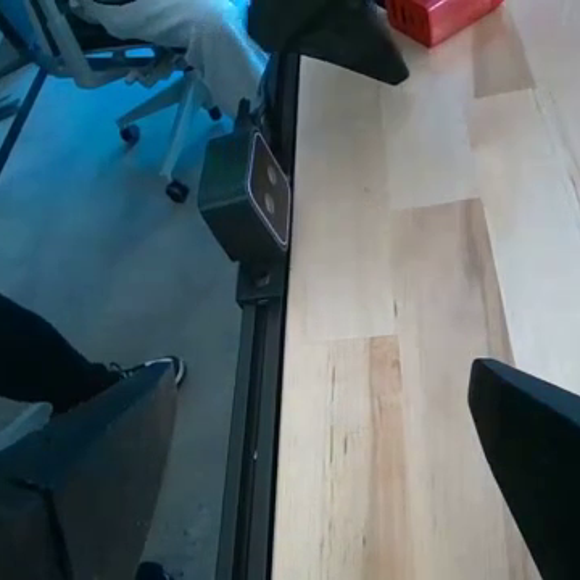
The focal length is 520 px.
In the wrist view, the vertical jog that puts the tool tip in line with the red block is 3.7 inches up.
Moving straight along its axis, the tool tip reaches the level of the red block after 9.9 inches.
Taken left-right from the claw, the red block is located 3.0 inches to the right.
